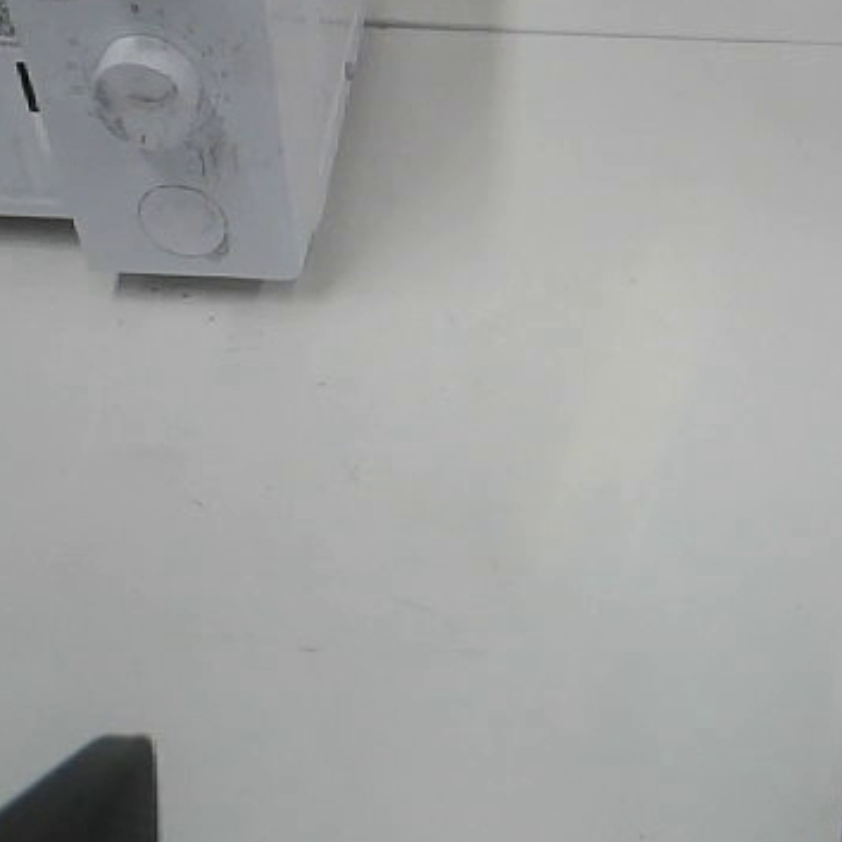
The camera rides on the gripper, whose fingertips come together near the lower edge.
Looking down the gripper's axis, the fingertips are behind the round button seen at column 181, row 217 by 15.9 in.
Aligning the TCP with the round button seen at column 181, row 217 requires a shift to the left.
